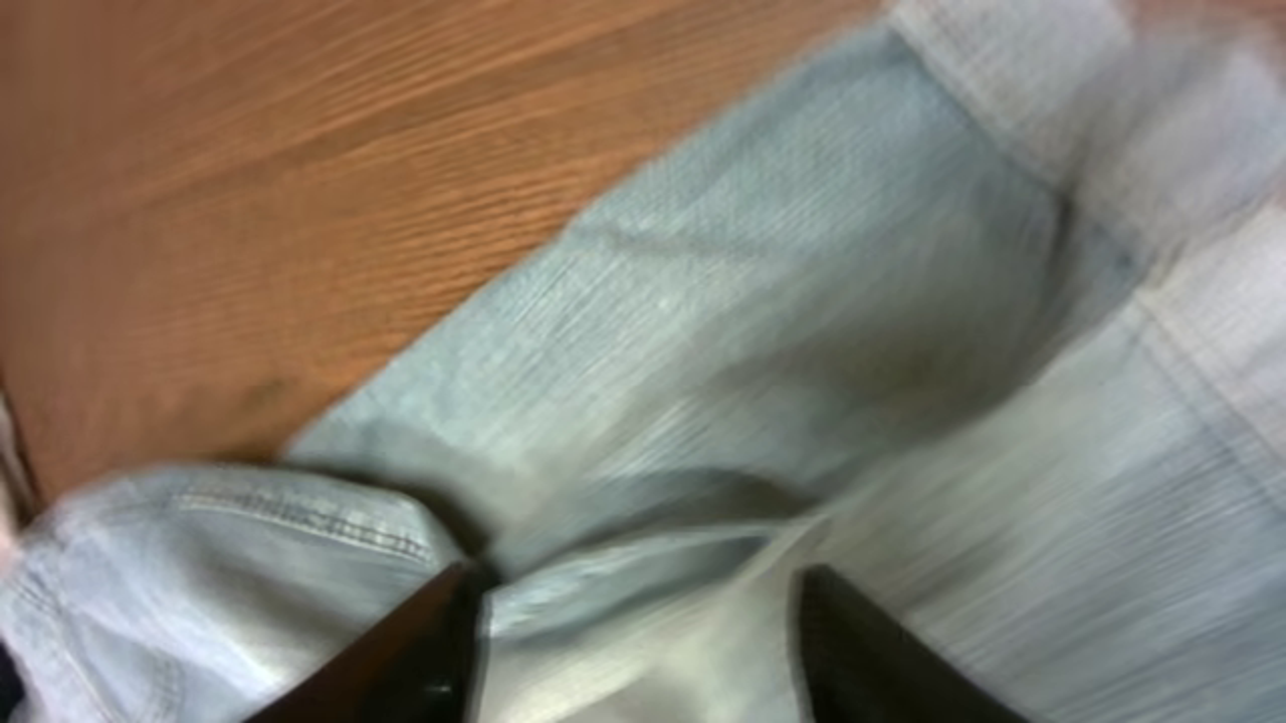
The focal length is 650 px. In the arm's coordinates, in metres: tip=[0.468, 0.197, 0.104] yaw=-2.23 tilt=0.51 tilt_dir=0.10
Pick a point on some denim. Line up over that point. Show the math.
Denim: pixel (887, 352)
Where the gripper would land: (770, 451)
Gap right in the picture ≈ 0.032 m
Gap up in the picture ≈ 0.031 m
Picture right, in the arm's axes = (cos(yaw), sin(yaw)) = (cos(-2.23), sin(-2.23)) = (-0.612, -0.790)
Picture up, in the arm's axes = (-sin(yaw), cos(yaw)) = (0.790, -0.612)
Move = gap right * picture right + gap up * picture up = 0.032 * (-0.612, -0.790) + 0.031 * (0.790, -0.612) = (0.005, -0.044) m
New position = tip + move = (0.468, 0.197) + (0.005, -0.044) = (0.473, 0.153) m
Length of the move = sqrt(0.005^2 + (-0.044)^2) = 0.044 m
Lined up before the move (within 0.02 m)? 0.044 >= 0.02, so no
